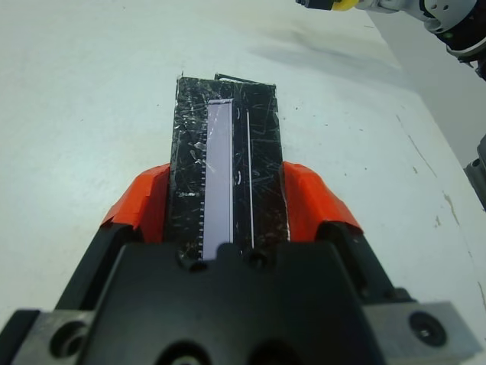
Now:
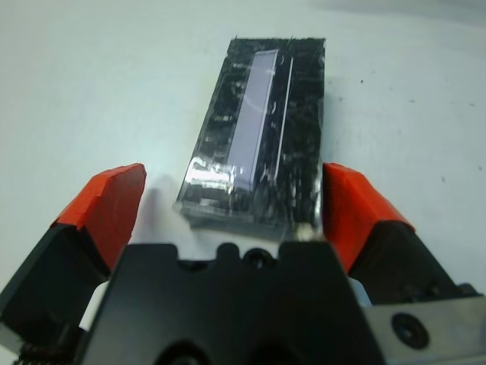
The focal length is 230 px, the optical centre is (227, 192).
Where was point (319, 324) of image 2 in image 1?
on the gripper
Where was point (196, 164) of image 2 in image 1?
moved
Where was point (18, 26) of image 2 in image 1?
out of view
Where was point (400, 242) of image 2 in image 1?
on the gripper
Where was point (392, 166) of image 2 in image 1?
hidden
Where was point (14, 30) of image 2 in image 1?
out of view
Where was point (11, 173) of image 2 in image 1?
out of view
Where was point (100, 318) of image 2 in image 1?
on the gripper
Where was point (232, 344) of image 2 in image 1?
on the gripper
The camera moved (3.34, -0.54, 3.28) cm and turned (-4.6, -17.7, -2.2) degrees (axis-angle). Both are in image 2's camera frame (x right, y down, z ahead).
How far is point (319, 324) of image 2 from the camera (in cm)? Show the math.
In image 1: it moves with the camera, so can't triangulate
Depth ≈ 4.4 cm
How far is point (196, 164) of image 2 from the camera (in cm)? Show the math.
In image 1: it moved, so can't triangulate
Depth ≈ 11.8 cm
